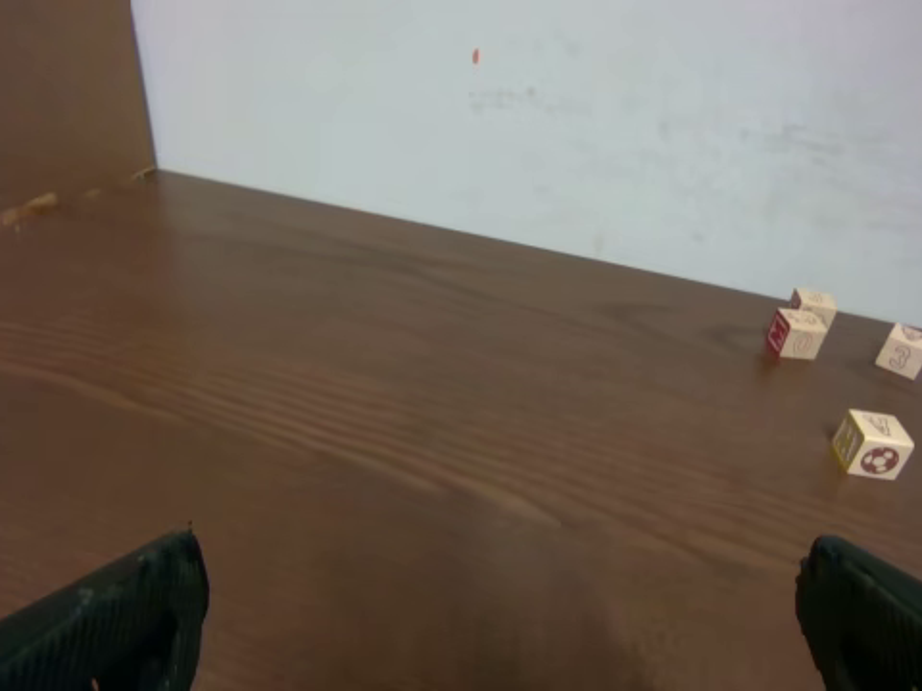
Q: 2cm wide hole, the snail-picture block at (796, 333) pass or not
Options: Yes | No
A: No
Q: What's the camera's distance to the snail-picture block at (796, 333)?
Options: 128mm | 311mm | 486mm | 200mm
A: 486mm
